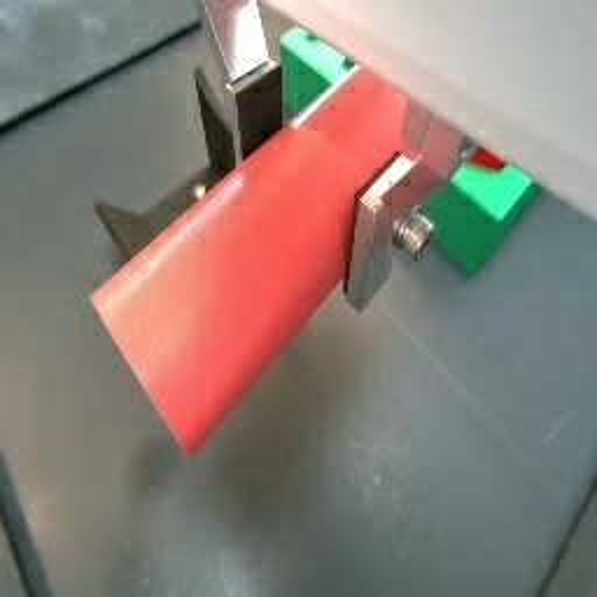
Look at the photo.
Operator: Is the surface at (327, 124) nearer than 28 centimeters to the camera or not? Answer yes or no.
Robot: yes
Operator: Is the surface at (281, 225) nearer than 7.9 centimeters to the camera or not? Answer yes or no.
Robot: no
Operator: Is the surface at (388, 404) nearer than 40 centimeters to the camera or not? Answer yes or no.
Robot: yes
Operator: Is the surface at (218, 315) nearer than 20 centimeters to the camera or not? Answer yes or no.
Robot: yes
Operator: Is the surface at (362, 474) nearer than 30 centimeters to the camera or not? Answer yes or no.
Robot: yes
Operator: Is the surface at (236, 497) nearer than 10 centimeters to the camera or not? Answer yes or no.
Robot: no
